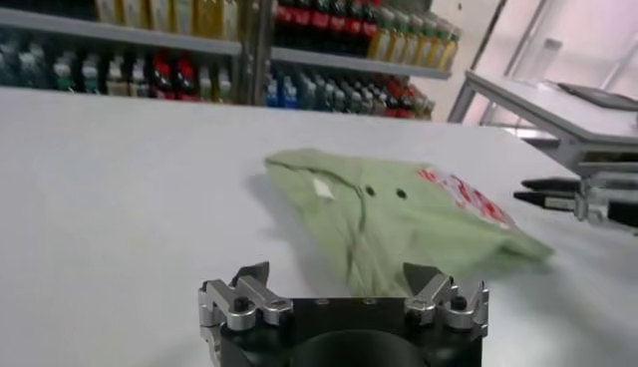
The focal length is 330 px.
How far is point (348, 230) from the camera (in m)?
0.34
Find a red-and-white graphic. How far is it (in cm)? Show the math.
Pixel: (471, 200)
Endpoints: (422, 168), (512, 228)
Size in pixels = √((512 − 422)² + (228 − 168)²) = 108 px
True size ≈ 14.0 cm
Distance from the camera = focal length × true size ÷ size in pixels = 330 × 14.0 ÷ 108 = 42.8 cm
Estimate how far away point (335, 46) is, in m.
1.31
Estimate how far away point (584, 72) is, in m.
2.81
